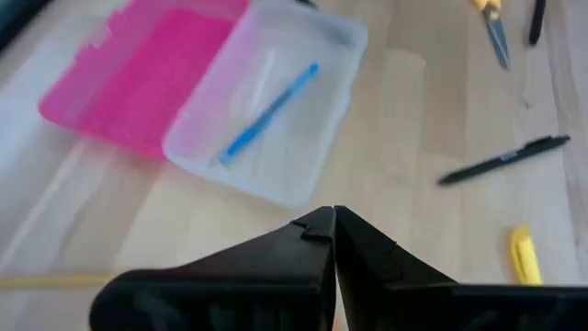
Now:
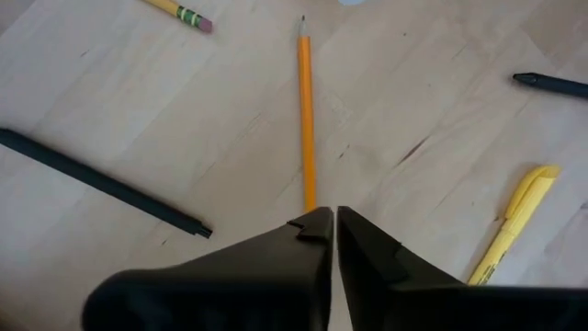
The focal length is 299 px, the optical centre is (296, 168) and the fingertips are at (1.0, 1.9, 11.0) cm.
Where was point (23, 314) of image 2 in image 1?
out of view
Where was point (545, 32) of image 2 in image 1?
[437, 145]
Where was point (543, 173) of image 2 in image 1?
[519, 238]
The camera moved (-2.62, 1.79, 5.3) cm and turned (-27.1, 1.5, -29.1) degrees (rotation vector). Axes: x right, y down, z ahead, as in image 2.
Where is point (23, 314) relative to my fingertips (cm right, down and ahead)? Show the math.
Match in image 1: out of view, so can't triangulate
Estimated depth ≈ 18.4 cm
Right of the camera ≈ -17.0 cm
Down from the camera ≈ 9.1 cm
Offset = (right, down, depth) − fingertips = (-17.0, 9.1, 18.4) − (1.0, 1.9, 11.0) = (-18.0, 7.2, 7.4) cm
Between the fingers? no
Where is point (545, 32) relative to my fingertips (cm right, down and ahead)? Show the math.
Match in image 1: (437, 145)
Lens distortion: small
With the camera's turn undone = (437, 145) rotated by (27.1, -1.5, 29.1) degrees = (471, 76)
Shift in x = 471 − 545 = -74 px
Pixels from centre = 471 − 296 = 175 px
Depth = (focal length × move right − pixels from centre × move ahead) / shift = (299 × (-2.62) − 175 × 5.3) / (-74) = (-783.38 − 927.5) / (-74) = -1710.88 / (-74) = 23.1 cm
Right of the camera ≈ 19.5 cm
Down from the camera ≈ -10.7 cm
Offset = (right, down, depth) − fingertips = (19.5, -10.7, 23.1) − (1.0, 1.9, 11.0) = (18.5, -12.6, 12.1) cm
Between the fingers? no
